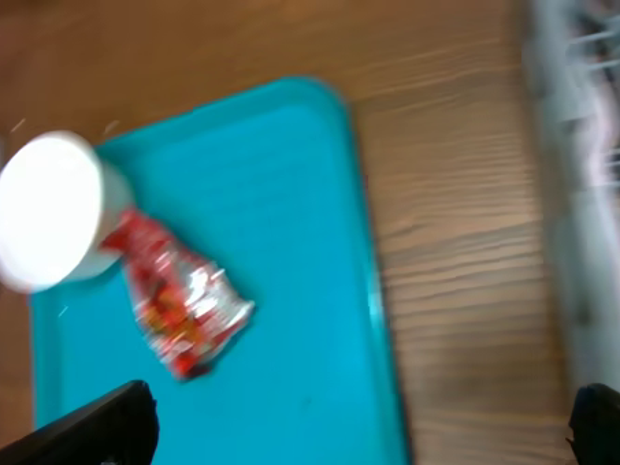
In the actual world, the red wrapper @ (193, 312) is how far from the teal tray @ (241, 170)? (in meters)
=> 0.113 m.
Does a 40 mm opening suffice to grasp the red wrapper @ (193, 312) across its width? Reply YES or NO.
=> NO.
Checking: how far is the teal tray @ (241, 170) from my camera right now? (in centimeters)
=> 34.3 cm.
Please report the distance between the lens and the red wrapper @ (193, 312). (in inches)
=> 12.4 in.
